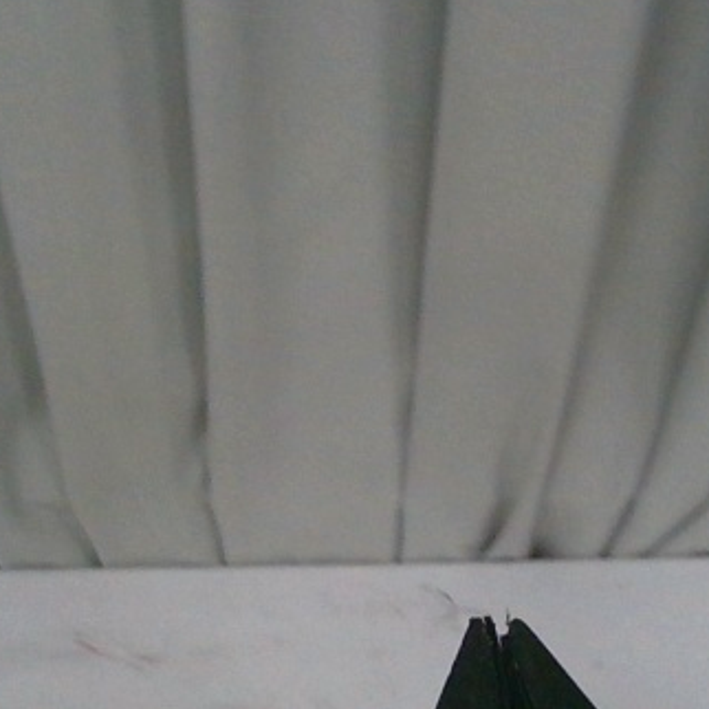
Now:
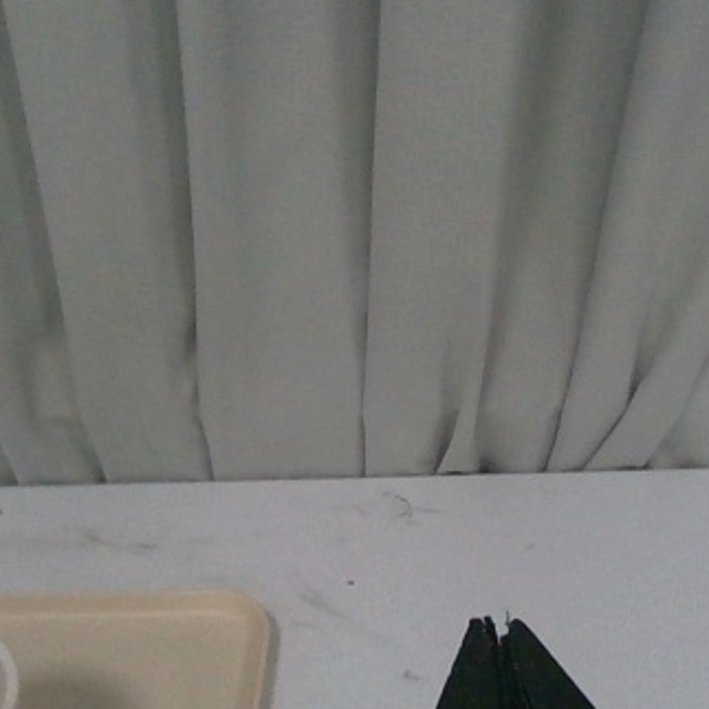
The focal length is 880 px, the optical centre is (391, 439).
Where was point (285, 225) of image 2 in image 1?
[317, 296]
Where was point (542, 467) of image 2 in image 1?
[605, 553]
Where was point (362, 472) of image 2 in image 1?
[397, 558]
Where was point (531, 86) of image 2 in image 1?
[631, 133]
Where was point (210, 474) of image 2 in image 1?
[222, 559]
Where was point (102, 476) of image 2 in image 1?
[97, 560]
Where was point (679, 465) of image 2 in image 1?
out of view
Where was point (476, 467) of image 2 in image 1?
[529, 552]
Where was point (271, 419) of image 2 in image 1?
[295, 506]
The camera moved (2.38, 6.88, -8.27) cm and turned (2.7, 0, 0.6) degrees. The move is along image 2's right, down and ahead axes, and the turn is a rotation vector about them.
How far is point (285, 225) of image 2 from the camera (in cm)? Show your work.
Same point in image 1: (317, 296)
Lens distortion: small
Without the rotation = (317, 296) rotated by (-2.7, 0, -0.6) degrees = (316, 339)
Shift in y = 339 − 225 = 114 px
Pixels from centre = 339 − 439 = -100 px
Depth = (focal length × move down − pixels from centre × move ahead) / shift = (880 × 6.88 − (-100) × (-8.27)) / 114 = (6054.4 − 827) / 114 = 5227.4 / 114 = 45.9 cm
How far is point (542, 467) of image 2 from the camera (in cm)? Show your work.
Same point in image 1: (605, 553)
Lens distortion: small
Without the rotation = (605, 553) rotated by (-2.7, 0, -0.6) degrees = (608, 593)
Shift in y = 593 − 467 = 126 px
Pixels from centre = 593 − 439 = 154 px
Depth = (focal length × move down − pixels from centre × move ahead) / shift = (880 × 6.88 − 154 × (-8.27)) / 126 = (6054.4 − (-1273.58)) / 126 = 7327.98 / 126 = 58.2 cm
